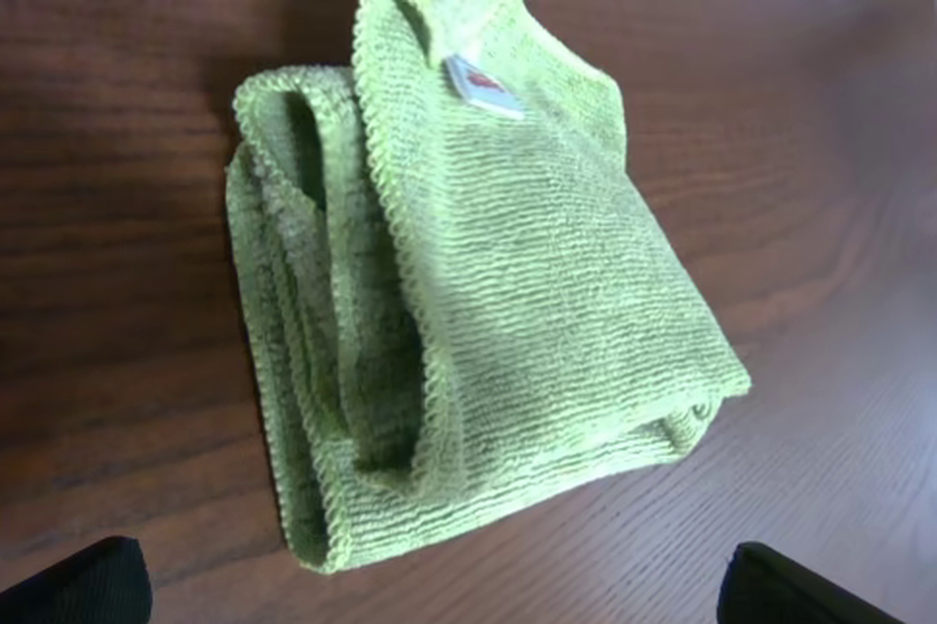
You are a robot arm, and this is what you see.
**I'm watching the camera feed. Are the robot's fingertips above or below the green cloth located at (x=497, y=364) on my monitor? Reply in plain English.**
The robot's fingertips appear below the green cloth located at (x=497, y=364) in the photo.

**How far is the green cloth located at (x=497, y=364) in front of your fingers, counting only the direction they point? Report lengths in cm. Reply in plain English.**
The remaining forward travel before the fingers are even with the green cloth located at (x=497, y=364) is 4.7 cm.

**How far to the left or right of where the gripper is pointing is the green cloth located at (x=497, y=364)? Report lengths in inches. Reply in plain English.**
The side offset from the fingertips to the green cloth located at (x=497, y=364) works out to 0.6 in to the right.

